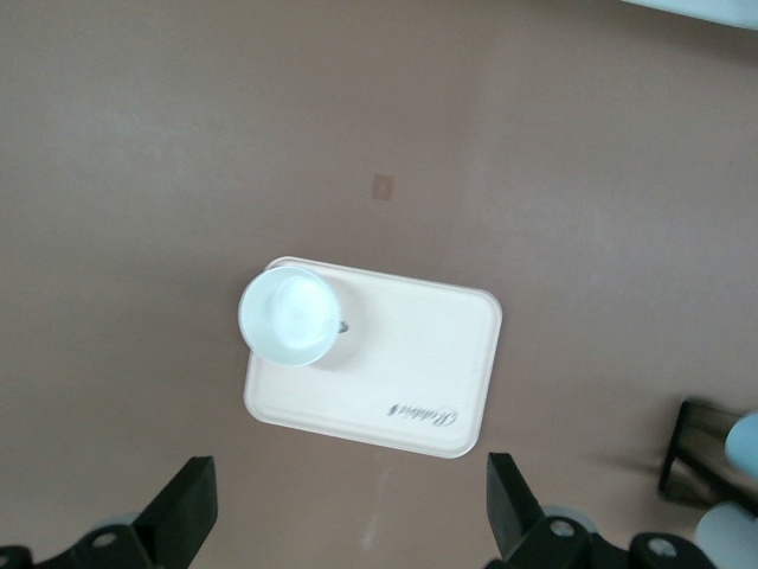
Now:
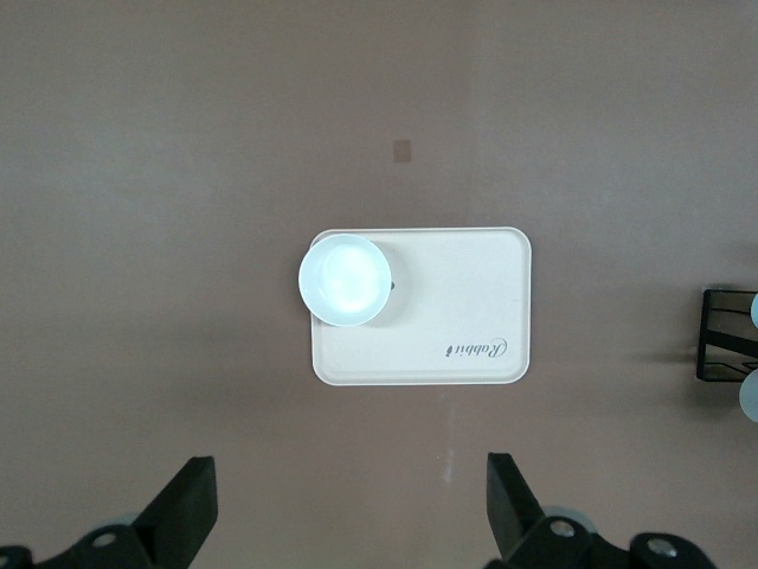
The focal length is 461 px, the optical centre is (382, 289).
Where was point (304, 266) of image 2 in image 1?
[250, 293]
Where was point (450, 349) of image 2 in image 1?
[394, 408]
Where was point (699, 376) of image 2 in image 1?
[660, 492]
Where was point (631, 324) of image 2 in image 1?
[596, 421]
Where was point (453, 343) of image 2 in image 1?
[398, 402]
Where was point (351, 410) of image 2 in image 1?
[277, 451]
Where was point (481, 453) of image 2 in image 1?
[407, 525]
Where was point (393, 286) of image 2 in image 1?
[344, 330]
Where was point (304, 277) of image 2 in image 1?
[248, 305]
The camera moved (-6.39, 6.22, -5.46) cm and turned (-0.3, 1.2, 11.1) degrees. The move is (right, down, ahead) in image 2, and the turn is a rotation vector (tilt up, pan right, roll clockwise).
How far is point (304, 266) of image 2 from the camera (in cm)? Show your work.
Same point in image 1: (250, 293)
Lens distortion: small
With the camera's turn undone = (250, 293) rotated by (0.3, -1.2, -11.1) degrees = (243, 317)
Disparity in x = 243 - 304 = -61 px
Pixels from centre = 243 - 382 = -139 px
Depth = (focal length * move right - pixels from centre * move ahead) / disparity = (461 * (-6.39) - (-139) * (-5.46)) / (-61) = (-2945.79 - 758.94) / (-61) = -3704.73 / (-61) = 60.7 cm
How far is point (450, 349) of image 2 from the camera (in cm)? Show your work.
Same point in image 1: (394, 408)
Lens distortion: small
With the camera's turn undone = (394, 408) rotated by (0.3, -1.2, -11.1) degrees = (407, 402)
Disparity in y = 402 - 349 = 53 px
Pixels from centre = 402 - 289 = 113 px
Depth = (focal length * move down - pixels from centre * move ahead) / disparity = (461 * 6.22 - 113 * (-5.46)) / 53 = (2867.42 - (-616.98)) / 53 = 3484.4 / 53 = 65.7 cm
